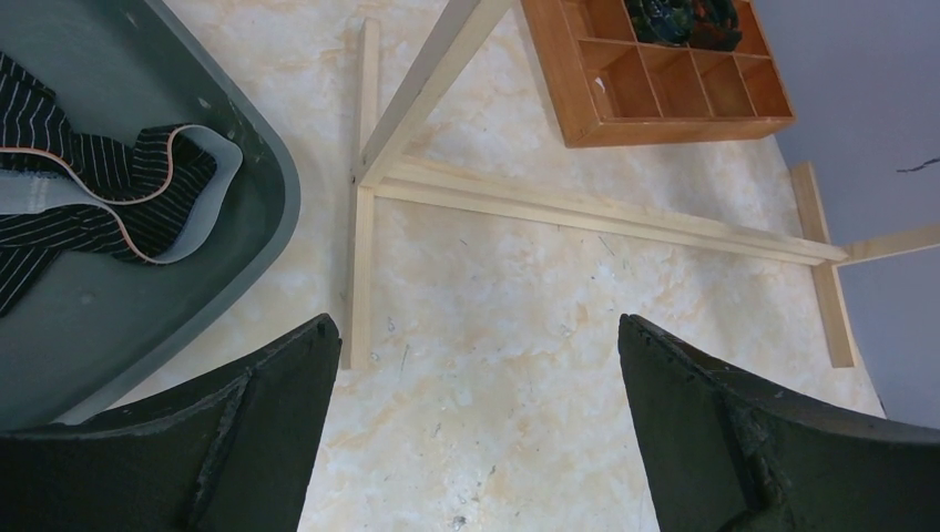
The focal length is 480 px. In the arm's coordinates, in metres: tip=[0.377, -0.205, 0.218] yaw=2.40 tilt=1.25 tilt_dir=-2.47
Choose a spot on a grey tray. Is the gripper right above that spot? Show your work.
Grey tray: at (109, 316)
Where the gripper would land: (352, 387)
Offset right in the picture: about -0.141 m
Offset up in the picture: about 0.032 m
Picture right, in the arm's axes = (cos(yaw), sin(yaw)) = (cos(2.40), sin(2.40)) = (-0.737, 0.675)
Picture up, in the arm's axes = (-sin(yaw), cos(yaw)) = (-0.675, -0.737)
Move = offset right * picture right + offset up * picture up = -0.141 * (-0.737, 0.675) + 0.032 * (-0.675, -0.737) = (0.082, -0.119) m
Target = tip + move = (0.377, -0.205) + (0.082, -0.119) = (0.459, -0.324) m
Distance to move = sqrt(0.082^2 + (-0.119)^2) = 0.145 m
Lined up (within 0.02 m)? 0.145 >= 0.02, so no
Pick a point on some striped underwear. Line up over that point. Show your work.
Striped underwear: at (99, 196)
Where the gripper would land: (352, 387)
Offset right in the picture: about -0.147 m
Offset up in the picture: about 0.084 m
Picture right, in the arm's axes = (cos(yaw), sin(yaw)) = (cos(2.40), sin(2.40)) = (-0.737, 0.675)
Picture up, in the arm's axes = (-sin(yaw), cos(yaw)) = (-0.675, -0.737)
Move = offset right * picture right + offset up * picture up = -0.147 * (-0.737, 0.675) + 0.084 * (-0.675, -0.737) = (0.052, -0.161) m
Target = tip + move = (0.377, -0.205) + (0.052, -0.161) = (0.429, -0.366) m
Distance to move = sqrt(0.052^2 + (-0.161)^2) = 0.169 m
Lined up before moving (within 0.02 m)? 0.169 >= 0.02, so no
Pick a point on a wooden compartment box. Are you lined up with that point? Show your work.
Wooden compartment box: at (641, 93)
Where the gripper would land: (352, 387)
Offset right in the picture: about 0.256 m
Offset up in the picture: about 0.297 m
Picture right, in the arm's axes = (cos(yaw), sin(yaw)) = (cos(2.40), sin(2.40)) = (-0.737, 0.675)
Picture up, in the arm's axes = (-sin(yaw), cos(yaw)) = (-0.675, -0.737)
Move = offset right * picture right + offset up * picture up = 0.256 * (-0.737, 0.675) + 0.297 * (-0.675, -0.737) = (-0.389, -0.046) m
Target = tip + move = (0.377, -0.205) + (-0.389, -0.046) = (-0.012, -0.251) m
Distance to move = sqrt((-0.389)^2 + (-0.046)^2) = 0.392 m
Lined up (within 0.02 m)? 0.392 >= 0.02, so no
